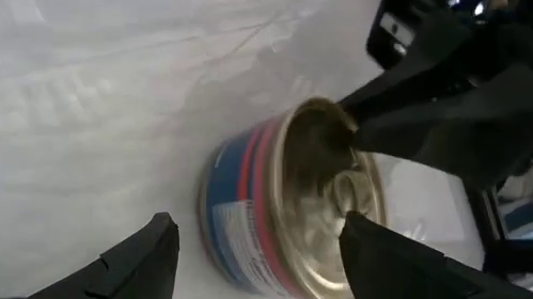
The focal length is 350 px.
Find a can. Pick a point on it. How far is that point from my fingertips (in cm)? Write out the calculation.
Where the fingertips would meet: at (258, 231), depth ≈ 11.0 cm
Can: at (288, 177), depth ≈ 12.7 cm
Forward = object depth - fingertip depth = 12.7 - 11.0 = 1.7 cm
Right of the fingertips ≈ 1.3 cm
Down from the fingertips ≈ -1.7 cm
Total distance = sqrt(forward^2 + right^2 + down^2) = sqrt(1.7^2 + 1.3^2 + (-1.7)^2) = 2.7 cm
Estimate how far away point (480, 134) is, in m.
0.137
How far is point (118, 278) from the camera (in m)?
0.065
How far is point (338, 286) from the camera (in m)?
0.129
